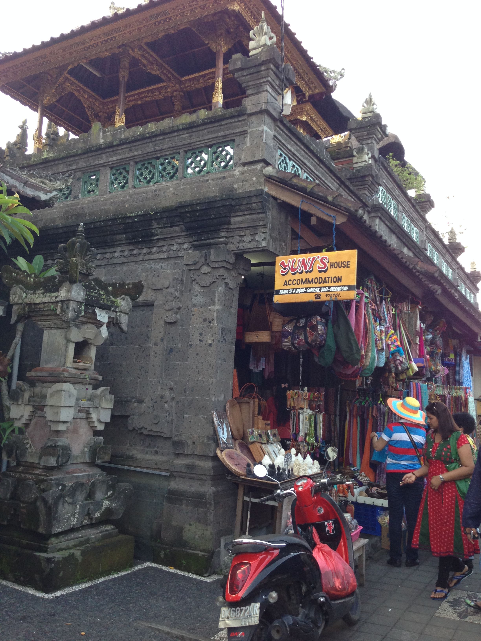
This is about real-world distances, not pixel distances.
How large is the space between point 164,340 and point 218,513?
7.96 ft

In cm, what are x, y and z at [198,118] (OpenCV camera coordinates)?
(-61, -294, 742)

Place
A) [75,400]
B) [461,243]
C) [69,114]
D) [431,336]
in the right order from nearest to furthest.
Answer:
[75,400] < [431,336] < [69,114] < [461,243]

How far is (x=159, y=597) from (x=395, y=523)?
3.23m

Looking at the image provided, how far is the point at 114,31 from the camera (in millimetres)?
9180

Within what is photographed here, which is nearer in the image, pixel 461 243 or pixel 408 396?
pixel 408 396

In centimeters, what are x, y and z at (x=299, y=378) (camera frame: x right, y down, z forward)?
(102, 99, 870)

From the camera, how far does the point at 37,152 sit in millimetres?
9812

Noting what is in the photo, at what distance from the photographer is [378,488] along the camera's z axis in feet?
25.9

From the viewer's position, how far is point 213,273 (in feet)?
22.9

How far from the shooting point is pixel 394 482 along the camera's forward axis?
6.76 meters

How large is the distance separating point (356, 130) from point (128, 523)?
9.27 m

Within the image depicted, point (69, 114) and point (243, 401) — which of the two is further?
point (69, 114)

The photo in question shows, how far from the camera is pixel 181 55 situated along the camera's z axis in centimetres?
1069

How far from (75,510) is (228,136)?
207 inches

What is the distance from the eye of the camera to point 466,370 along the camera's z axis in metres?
14.6

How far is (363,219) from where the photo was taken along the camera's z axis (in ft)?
21.5

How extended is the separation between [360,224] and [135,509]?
488 centimetres

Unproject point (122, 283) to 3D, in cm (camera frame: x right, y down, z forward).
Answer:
(-154, -49, 666)

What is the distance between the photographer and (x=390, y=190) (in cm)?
1243

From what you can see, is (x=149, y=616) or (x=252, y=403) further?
(x=252, y=403)

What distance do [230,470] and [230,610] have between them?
2.64 m

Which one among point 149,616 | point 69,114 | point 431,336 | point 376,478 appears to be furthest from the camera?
point 69,114
